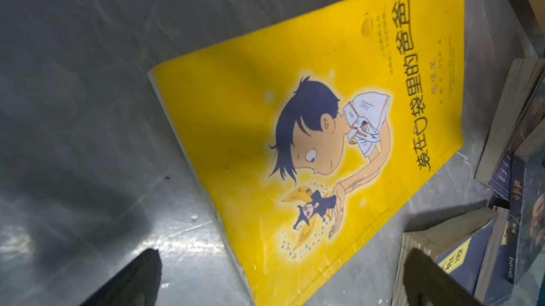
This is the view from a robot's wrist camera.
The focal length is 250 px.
To center the gripper on the yellow cartoon-cover book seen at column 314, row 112, go left or right? -> right
wrist cam: the yellow cartoon-cover book above or below the jaws' center line, how far
In meters, please. -> up: 0.037 metres
Along the tool's pointing axis, how far past the tip is the yellow cartoon-cover book? In meters, please. -> 0.050 metres
